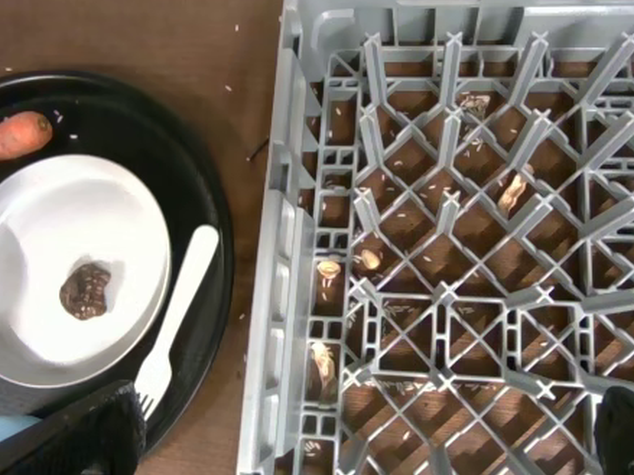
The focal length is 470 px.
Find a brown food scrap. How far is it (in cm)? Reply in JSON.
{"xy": [83, 298], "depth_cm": 36.4}
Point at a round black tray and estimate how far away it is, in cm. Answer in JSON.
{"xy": [111, 124], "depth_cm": 41.3}
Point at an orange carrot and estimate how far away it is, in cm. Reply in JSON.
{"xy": [18, 136], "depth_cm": 38.9}
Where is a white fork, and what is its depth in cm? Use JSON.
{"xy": [153, 380], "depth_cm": 35.6}
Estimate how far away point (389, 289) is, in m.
0.354
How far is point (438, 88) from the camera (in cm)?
37.9
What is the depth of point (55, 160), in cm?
38.8
